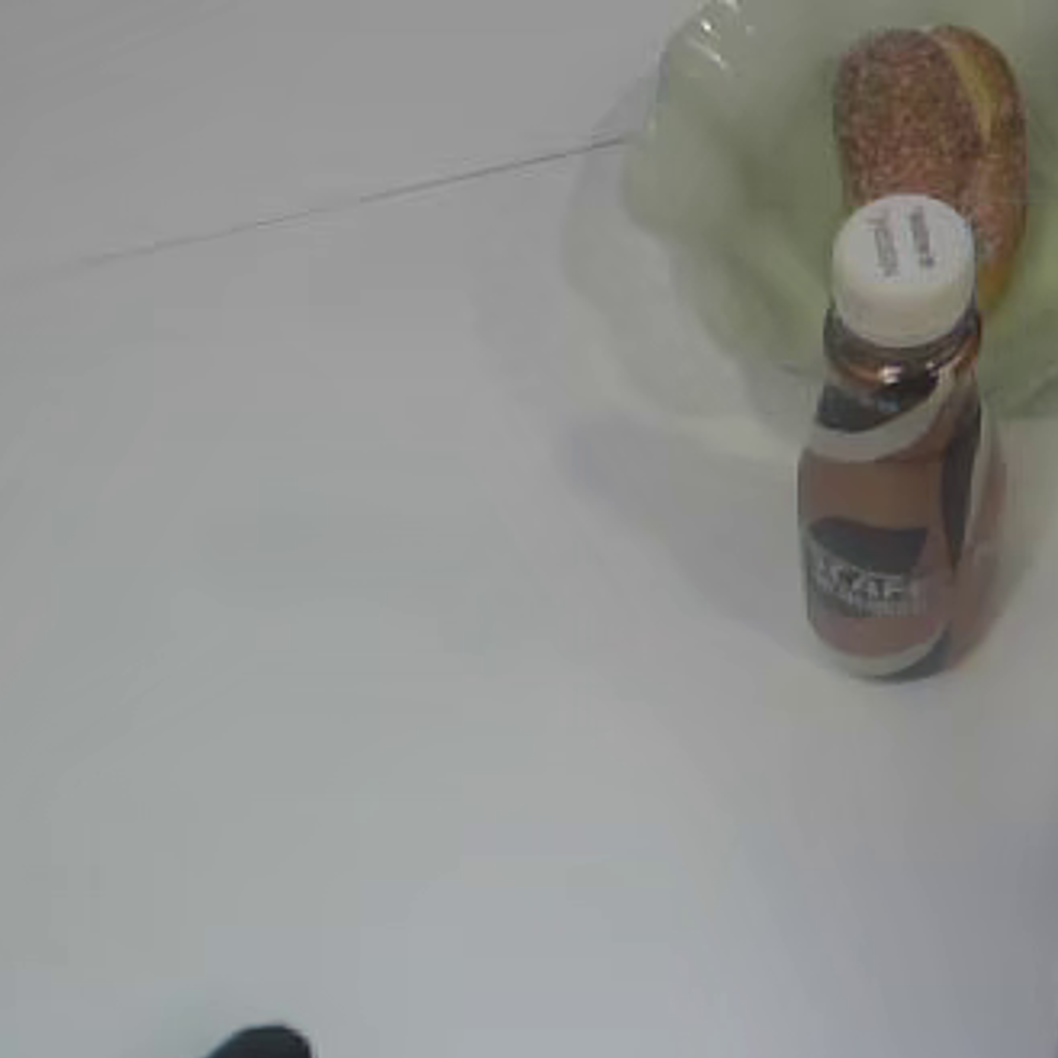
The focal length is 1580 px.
I need the width of the bottle near (902, 474).
1. 4.7 cm
2. 7.3 cm
3. 18.0 cm
4. 11.5 cm
=> 1. 4.7 cm
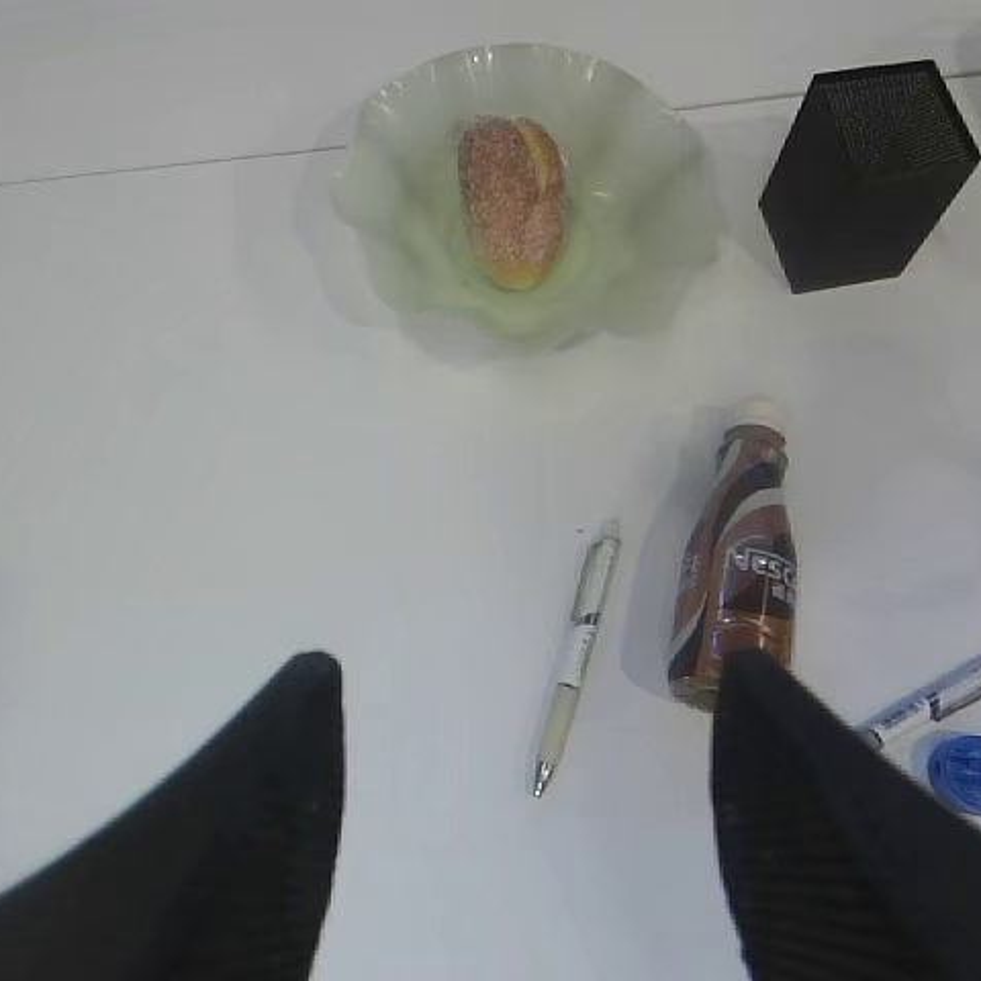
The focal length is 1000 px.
I need the width of the bread.
1. 5.6 cm
2. 3.6 cm
=> 1. 5.6 cm
